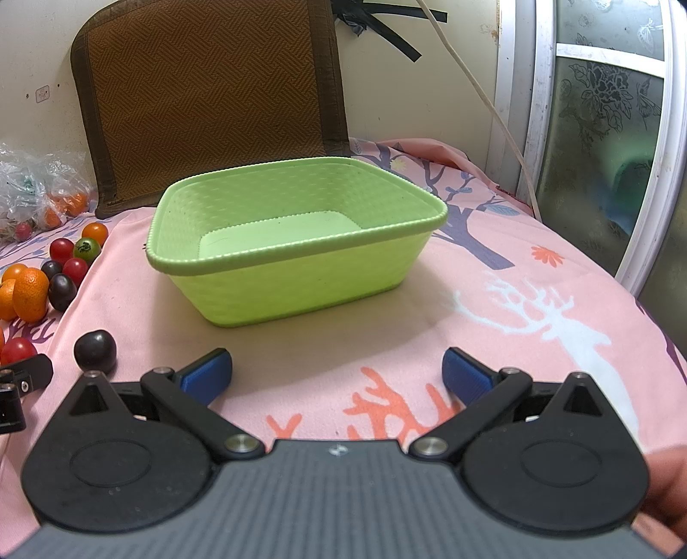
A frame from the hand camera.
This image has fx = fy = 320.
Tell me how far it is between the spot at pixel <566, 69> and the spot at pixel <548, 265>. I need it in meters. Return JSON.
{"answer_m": 0.353}
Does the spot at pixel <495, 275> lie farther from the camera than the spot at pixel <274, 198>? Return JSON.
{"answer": false}
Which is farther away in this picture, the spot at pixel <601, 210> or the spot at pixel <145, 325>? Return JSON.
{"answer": "spot at pixel <601, 210>"}
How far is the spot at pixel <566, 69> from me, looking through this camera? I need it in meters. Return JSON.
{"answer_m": 0.307}
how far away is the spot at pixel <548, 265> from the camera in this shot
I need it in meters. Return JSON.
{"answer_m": 0.225}
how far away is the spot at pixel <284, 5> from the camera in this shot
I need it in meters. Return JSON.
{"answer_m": 0.302}
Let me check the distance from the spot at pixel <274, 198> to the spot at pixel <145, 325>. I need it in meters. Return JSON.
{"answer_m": 0.164}
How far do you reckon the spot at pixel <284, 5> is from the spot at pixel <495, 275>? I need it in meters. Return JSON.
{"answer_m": 0.406}
